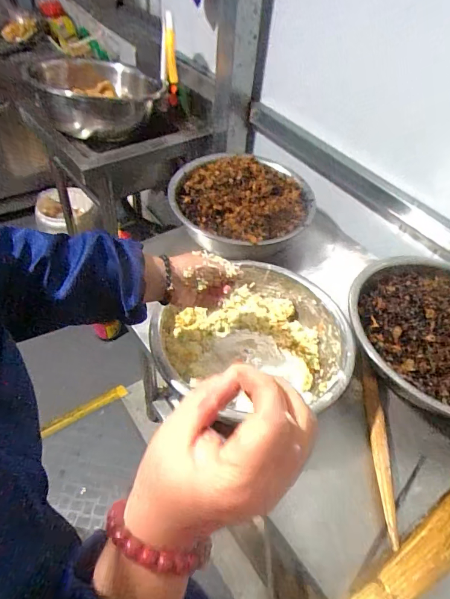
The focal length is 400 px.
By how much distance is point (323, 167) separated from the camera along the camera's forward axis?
1.086 metres

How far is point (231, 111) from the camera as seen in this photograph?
1282 mm

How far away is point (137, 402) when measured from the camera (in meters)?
1.494

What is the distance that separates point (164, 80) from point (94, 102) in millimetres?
280

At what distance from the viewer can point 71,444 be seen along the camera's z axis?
4.423ft

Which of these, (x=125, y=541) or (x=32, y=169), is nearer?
(x=125, y=541)

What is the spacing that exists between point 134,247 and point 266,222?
421 millimetres

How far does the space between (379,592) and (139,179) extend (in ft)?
3.827

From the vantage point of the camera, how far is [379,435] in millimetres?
657

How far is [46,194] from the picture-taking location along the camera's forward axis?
1851 mm

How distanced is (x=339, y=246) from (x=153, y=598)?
911mm

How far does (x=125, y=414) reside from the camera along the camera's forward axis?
1418 mm

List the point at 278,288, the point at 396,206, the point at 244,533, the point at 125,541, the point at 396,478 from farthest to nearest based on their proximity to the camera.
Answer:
the point at 244,533 → the point at 396,206 → the point at 278,288 → the point at 396,478 → the point at 125,541

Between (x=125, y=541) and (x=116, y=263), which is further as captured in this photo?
(x=116, y=263)

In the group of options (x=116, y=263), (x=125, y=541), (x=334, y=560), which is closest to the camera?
(x=125, y=541)

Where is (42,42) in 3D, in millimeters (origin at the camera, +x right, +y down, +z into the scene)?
(-844, -1190, 1836)

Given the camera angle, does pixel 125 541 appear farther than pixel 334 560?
No

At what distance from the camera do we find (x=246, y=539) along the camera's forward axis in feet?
3.448

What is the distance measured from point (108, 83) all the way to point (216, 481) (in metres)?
1.575

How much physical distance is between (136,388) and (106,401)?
0.385 feet

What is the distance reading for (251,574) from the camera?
1.153 meters

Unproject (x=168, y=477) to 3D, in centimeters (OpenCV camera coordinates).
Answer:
(-3.2, 10.0, 22.3)

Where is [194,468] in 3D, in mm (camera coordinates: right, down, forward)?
(-17, 92, 215)
